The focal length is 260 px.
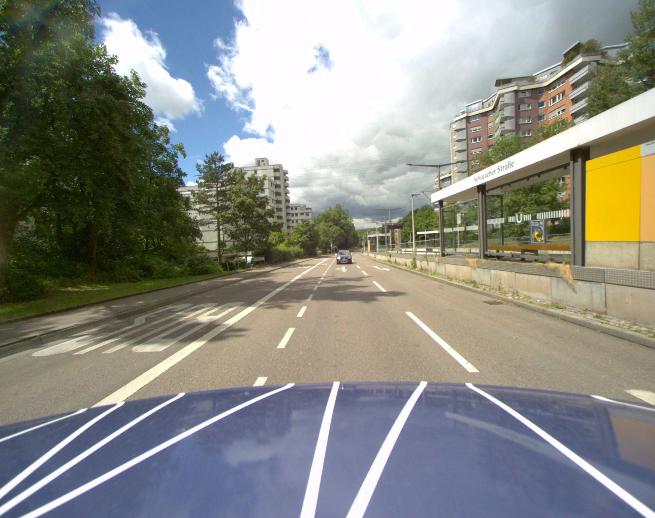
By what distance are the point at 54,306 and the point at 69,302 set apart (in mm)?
485

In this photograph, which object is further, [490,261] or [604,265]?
[490,261]

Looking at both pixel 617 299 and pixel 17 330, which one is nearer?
pixel 617 299

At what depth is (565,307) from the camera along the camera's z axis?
5.44 meters

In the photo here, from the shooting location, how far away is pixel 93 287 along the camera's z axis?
43.1 feet

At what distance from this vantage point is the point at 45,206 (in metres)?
9.23

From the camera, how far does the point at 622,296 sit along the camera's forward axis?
13.9 feet

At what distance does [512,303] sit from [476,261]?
12.8ft

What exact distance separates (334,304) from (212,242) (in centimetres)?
6198

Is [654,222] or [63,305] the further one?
[63,305]

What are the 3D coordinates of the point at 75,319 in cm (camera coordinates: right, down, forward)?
(-642, 154, 686)

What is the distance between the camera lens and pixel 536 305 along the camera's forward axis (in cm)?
621

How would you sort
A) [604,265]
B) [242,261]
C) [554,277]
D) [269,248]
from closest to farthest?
[604,265] → [554,277] → [242,261] → [269,248]

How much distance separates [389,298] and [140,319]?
7162 millimetres

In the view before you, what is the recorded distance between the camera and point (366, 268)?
2078cm

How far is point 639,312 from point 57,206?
16.1 m

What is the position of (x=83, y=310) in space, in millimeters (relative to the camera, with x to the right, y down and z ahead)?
(-7042, 1479, 7773)

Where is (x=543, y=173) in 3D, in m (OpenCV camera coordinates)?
(5.73, -2.25, 6.55)

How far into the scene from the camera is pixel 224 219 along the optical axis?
25423 millimetres

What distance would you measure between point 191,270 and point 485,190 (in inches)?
736

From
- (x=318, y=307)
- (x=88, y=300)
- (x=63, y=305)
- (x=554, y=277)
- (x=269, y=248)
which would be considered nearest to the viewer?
(x=554, y=277)

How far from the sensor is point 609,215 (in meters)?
4.40

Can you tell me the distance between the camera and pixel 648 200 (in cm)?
382
